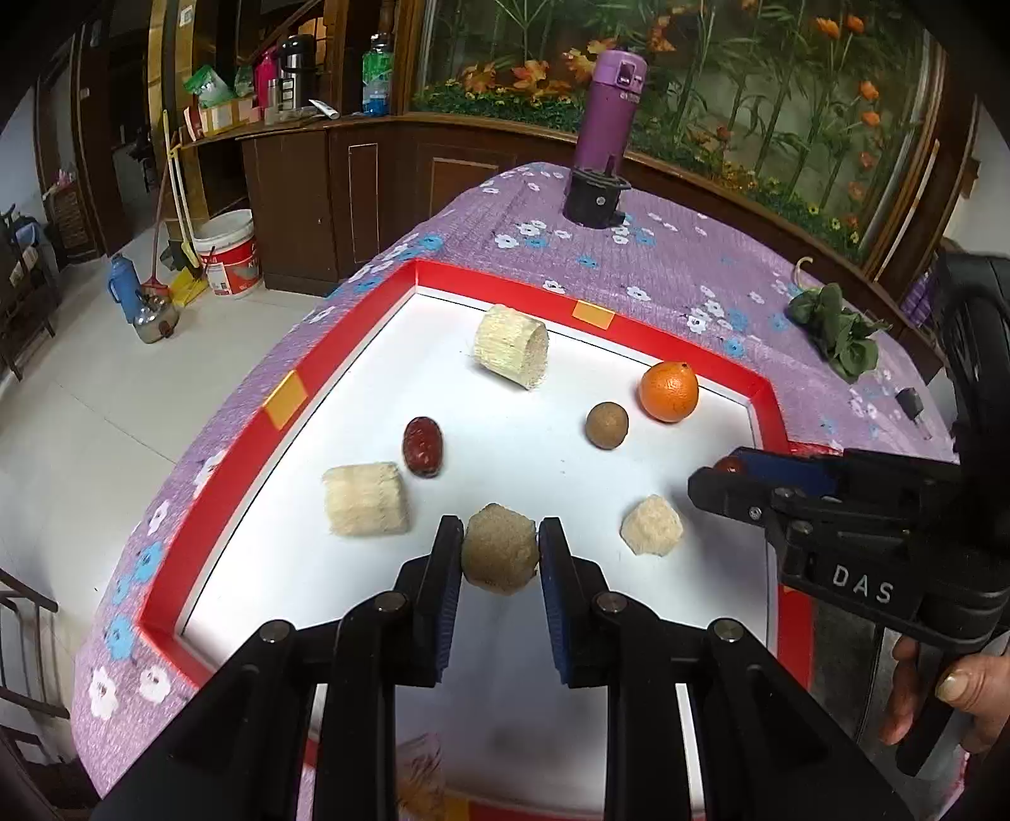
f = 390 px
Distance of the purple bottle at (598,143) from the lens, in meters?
roughly 0.375 meters
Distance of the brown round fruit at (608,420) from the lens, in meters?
roughly 0.178 meters
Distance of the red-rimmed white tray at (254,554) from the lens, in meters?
roughly 0.134 meters
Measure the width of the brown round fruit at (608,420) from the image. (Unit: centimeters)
roughly 2.1 centimeters
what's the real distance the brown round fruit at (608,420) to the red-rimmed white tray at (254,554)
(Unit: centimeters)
roughly 17.0 centimeters
